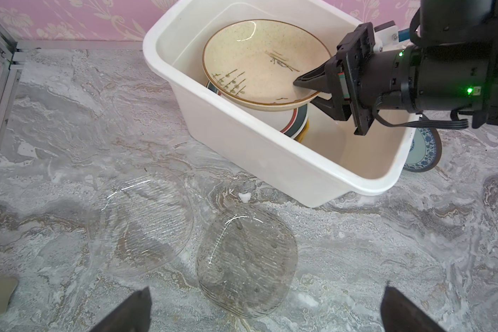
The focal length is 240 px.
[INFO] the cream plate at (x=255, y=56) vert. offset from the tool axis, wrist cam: 6.3 cm up
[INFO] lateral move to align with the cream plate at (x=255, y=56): 1.1 cm to the left
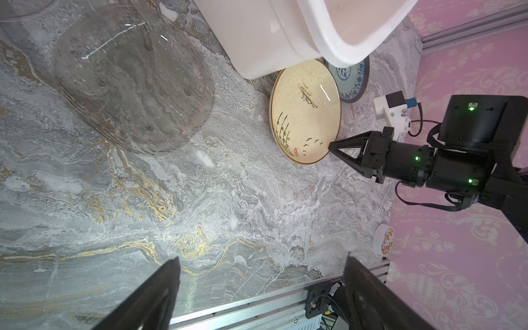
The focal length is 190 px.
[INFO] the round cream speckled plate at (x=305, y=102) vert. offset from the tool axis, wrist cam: 2.3 cm up
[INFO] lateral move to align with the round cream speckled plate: 8.9 cm to the right
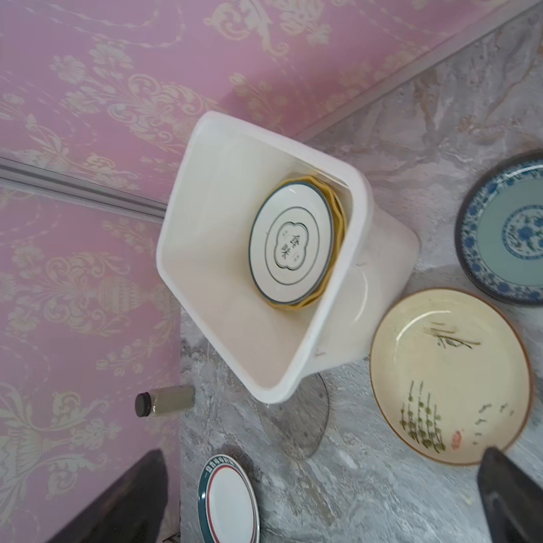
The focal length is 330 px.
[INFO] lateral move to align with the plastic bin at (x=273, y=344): 5.6 cm to the left
